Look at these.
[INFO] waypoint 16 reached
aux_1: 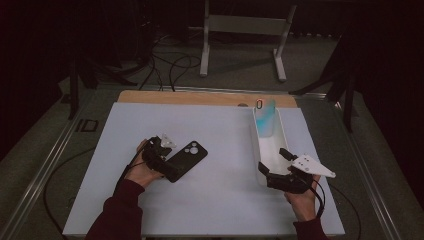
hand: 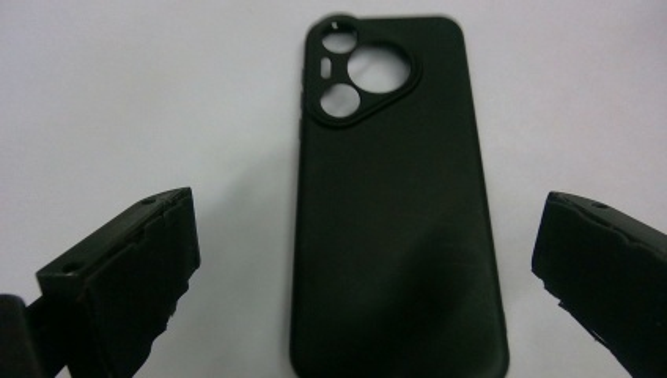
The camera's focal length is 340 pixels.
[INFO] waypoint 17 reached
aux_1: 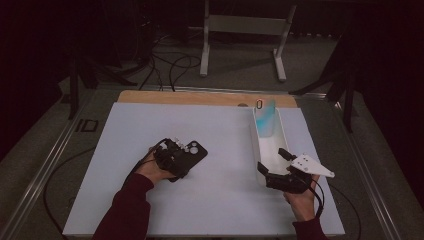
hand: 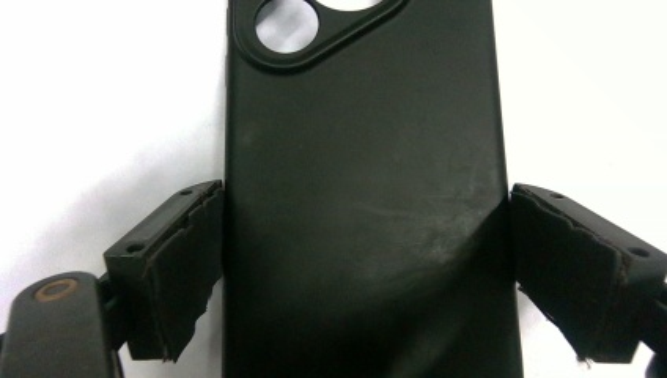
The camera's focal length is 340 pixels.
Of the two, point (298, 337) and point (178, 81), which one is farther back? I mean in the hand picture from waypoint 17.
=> point (178, 81)
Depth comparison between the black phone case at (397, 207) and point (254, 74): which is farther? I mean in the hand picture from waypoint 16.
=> point (254, 74)
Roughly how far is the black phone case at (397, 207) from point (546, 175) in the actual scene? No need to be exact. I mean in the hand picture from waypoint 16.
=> 69 mm
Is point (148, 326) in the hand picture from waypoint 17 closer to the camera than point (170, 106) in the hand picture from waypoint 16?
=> yes
